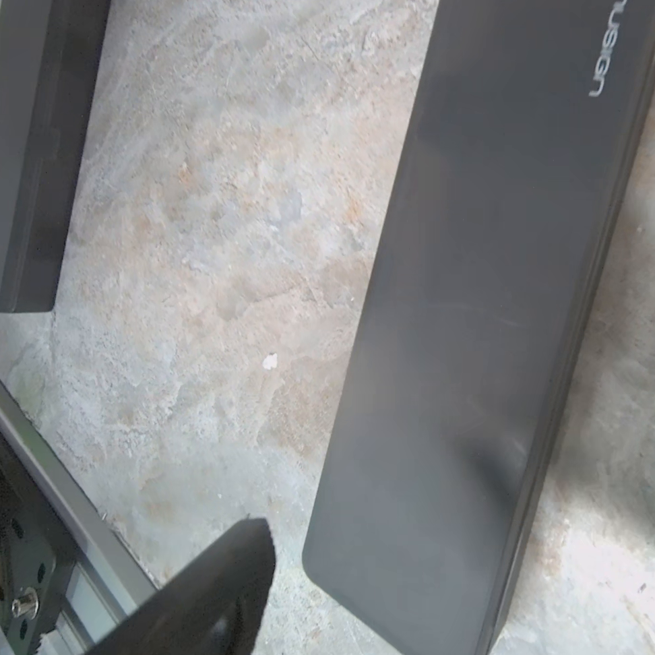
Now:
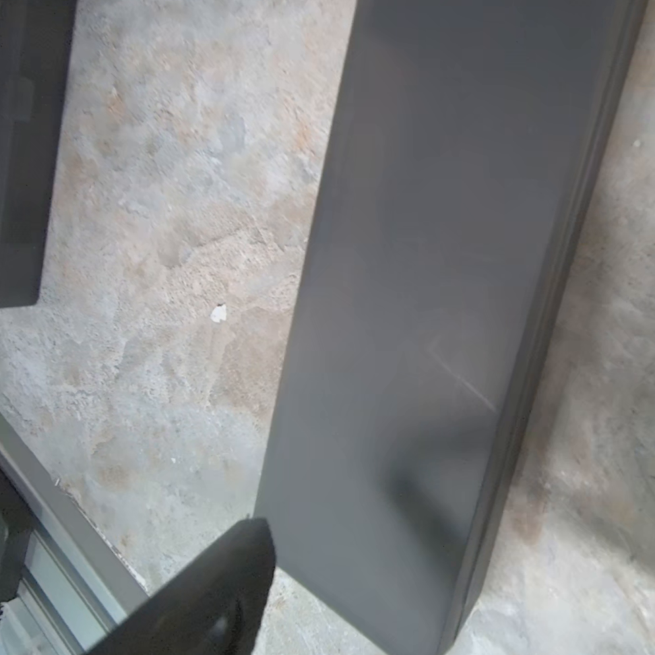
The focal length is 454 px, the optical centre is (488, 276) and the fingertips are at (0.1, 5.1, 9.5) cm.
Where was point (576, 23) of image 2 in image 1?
[590, 141]
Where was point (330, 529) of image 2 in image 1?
[376, 556]
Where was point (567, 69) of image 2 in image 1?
[582, 175]
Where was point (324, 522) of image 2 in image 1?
[370, 550]
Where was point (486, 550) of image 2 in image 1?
[513, 579]
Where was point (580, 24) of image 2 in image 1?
[593, 142]
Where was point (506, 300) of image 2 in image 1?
[533, 358]
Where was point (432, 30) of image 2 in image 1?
[473, 138]
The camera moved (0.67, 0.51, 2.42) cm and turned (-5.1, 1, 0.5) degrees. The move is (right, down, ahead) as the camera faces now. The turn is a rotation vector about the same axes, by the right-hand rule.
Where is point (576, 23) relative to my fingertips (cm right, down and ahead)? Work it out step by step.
Match in image 1: (590, 141)
Lens distortion: small
With the camera's turn undone = (590, 141) rotated by (5.1, -1, -0.5) degrees = (583, 95)
Disparity in y = 95 − 23 = 72 px
Pixels from centre = 95 − 276 = -181 px
Depth = (focal length × move down − pixels from centre × move ahead) ÷ disparity = (454 × 0.51 − (-181) × 2.42) ÷ 72 = (231.54 − (-438.02)) ÷ 72 = 669.56 ÷ 72 = 9.3 cm
Right of the camera ≈ 1.8 cm
Down from the camera ≈ -4.8 cm
From the fingertips = (right, down, depth) − fingertips = (1.8, -4.8, 9.3) − (0.1, 5.1, 9.5) = (1.7, -9.9, -0.2) cm
Between the fingers? no
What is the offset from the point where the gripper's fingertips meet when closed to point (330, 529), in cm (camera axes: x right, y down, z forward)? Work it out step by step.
Match in image 1: (376, 556)
Lens distortion: small
With the camera's turn undone = (376, 556) rotated by (5.1, -1, -0.5) degrees = (375, 505)
Disparity in x = 375 − 330 = 45 px
Pixels from centre = 375 − 488 = -113 px
Depth = (focal length × move right − pixels from centre × move ahead) ÷ disparity = (454 × 0.67 − (-113) × 2.42) ÷ 45 = (304.18 − (-273.46)) ÷ 45 = 577.64 ÷ 45 = 12.8 cm
Right of the camera ≈ -4.4 cm
Down from the camera ≈ 6.6 cm
From the fingertips = (right, down, depth) − fingertips = (-4.4, 6.6, 12.8) − (0.1, 5.1, 9.5) = (-4.5, 1.5, 3.3) cm
Between the fingers? no
